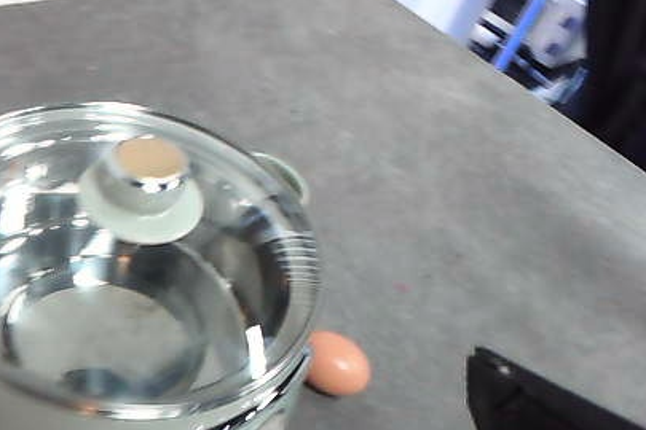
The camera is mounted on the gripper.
Prompt: How much distance separates the camera from the egg at column 338, row 368 in inches?
Response: 20.5 inches

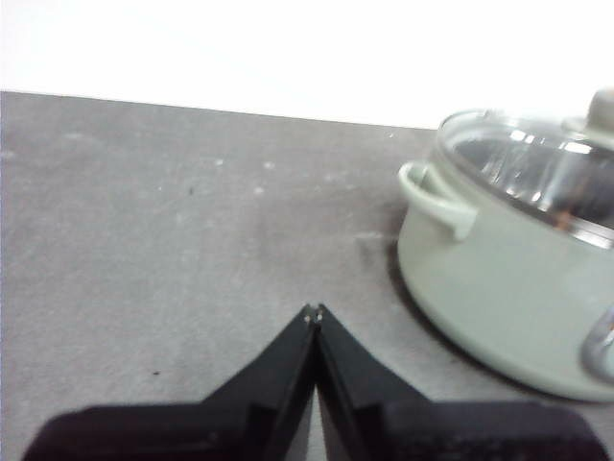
Prompt: How much distance separates the camera from the pot at column 506, row 239 in inches?
Response: 10.9 inches

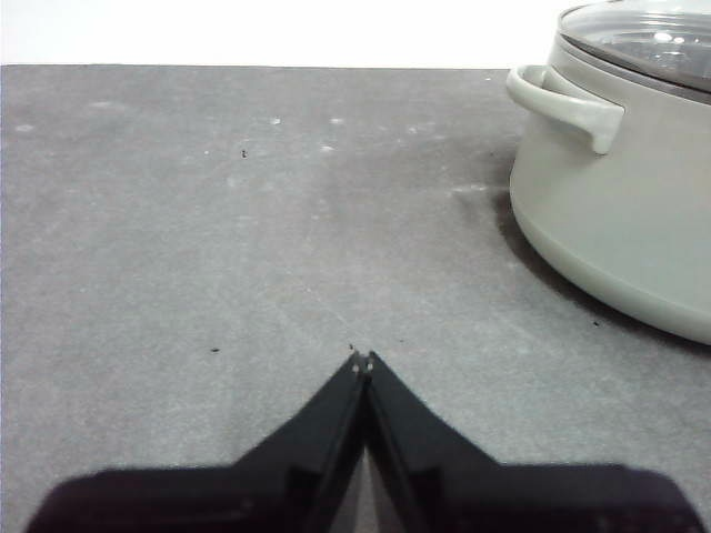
Prompt: How much distance separates the camera from the pot at column 611, row 174 in inches?
Response: 10.2 inches

